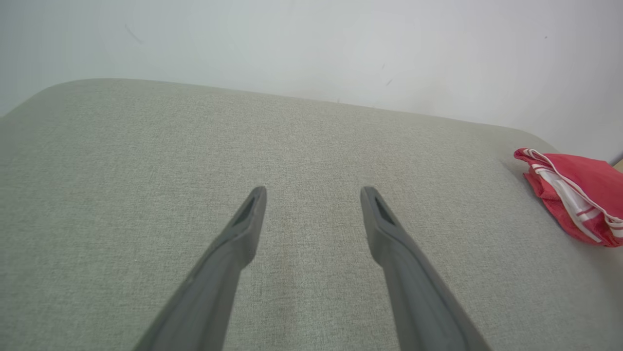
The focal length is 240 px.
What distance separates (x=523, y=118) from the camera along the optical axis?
2.451 ft

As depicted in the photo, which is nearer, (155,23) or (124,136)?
(124,136)

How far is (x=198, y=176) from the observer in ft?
0.772

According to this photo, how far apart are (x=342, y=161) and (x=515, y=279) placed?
0.218 meters

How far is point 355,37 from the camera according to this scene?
51.4 centimetres

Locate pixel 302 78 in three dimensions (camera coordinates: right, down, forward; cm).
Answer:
(-1.5, -21.3, 56.0)

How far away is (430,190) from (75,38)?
689 millimetres

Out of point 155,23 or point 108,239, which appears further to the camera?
point 155,23

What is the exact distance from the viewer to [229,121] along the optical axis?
31.3cm

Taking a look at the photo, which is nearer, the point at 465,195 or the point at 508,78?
the point at 465,195

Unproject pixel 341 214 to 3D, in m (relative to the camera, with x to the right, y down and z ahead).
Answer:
(0.032, 0.046, 0.236)

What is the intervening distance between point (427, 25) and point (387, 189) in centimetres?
45.4

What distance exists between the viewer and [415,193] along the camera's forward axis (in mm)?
278

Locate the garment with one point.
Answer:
[579,195]

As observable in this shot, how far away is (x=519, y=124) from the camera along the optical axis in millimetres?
764

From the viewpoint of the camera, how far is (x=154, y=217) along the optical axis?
0.648 feet

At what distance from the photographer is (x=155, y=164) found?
23.7 centimetres

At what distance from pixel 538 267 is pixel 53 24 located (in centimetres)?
85.2
